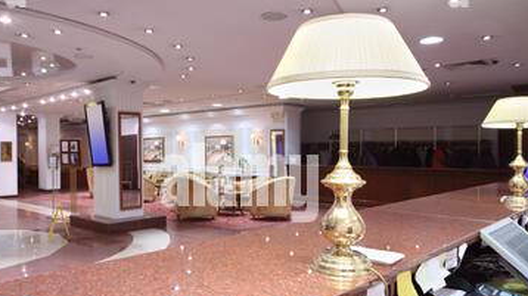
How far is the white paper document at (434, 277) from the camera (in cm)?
149.0
